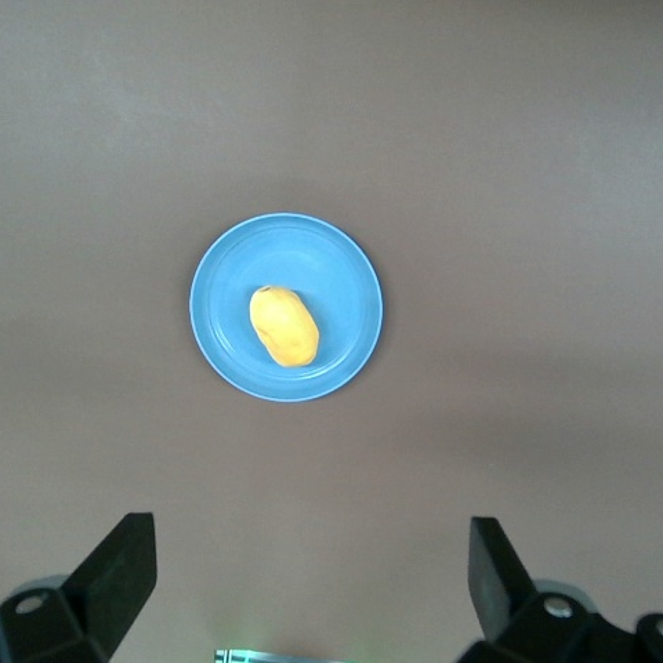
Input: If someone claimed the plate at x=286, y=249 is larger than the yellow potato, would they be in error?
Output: no
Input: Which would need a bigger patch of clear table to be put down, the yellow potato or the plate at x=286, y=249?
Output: the plate
